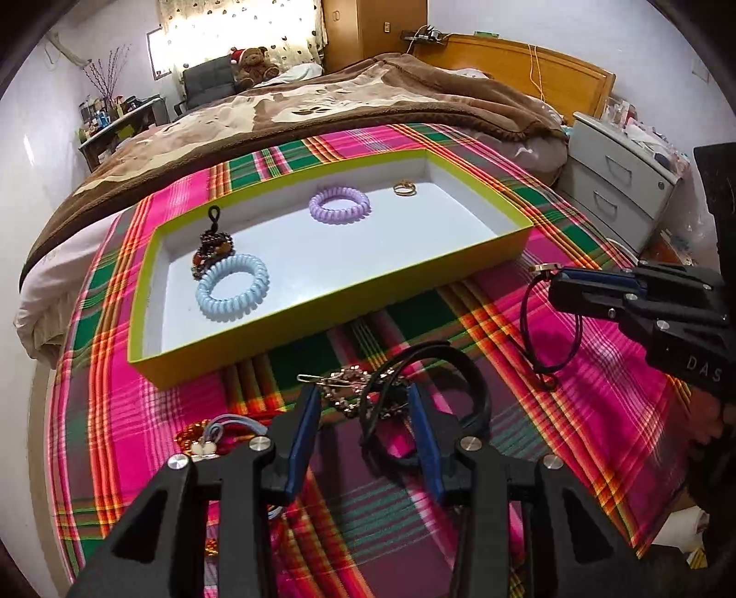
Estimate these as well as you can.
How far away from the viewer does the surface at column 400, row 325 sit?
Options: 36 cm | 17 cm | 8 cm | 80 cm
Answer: 17 cm
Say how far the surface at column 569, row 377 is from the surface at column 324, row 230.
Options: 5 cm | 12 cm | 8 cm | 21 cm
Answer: 21 cm
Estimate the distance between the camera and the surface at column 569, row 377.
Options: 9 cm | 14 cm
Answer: 14 cm
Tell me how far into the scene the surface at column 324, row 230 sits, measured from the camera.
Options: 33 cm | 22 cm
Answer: 22 cm
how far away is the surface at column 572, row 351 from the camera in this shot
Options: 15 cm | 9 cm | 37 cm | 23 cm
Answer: 15 cm
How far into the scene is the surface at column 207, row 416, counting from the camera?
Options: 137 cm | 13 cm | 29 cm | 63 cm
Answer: 13 cm
